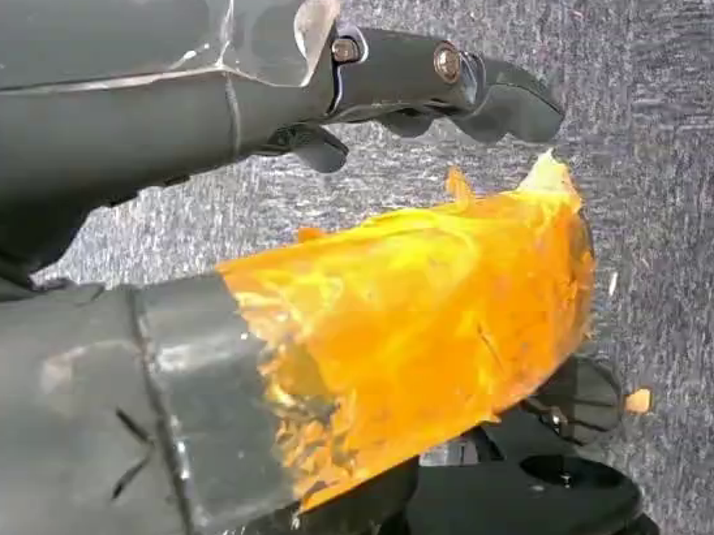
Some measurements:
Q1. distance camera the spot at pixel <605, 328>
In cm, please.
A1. Approx. 61.1cm.

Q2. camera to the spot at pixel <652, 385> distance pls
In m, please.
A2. Approx. 0.587m.

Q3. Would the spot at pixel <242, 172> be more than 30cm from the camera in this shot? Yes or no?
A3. Yes.

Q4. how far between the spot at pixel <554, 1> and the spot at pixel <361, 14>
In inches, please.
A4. Approx. 10.1in.

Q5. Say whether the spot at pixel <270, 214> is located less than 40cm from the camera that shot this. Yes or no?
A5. No.

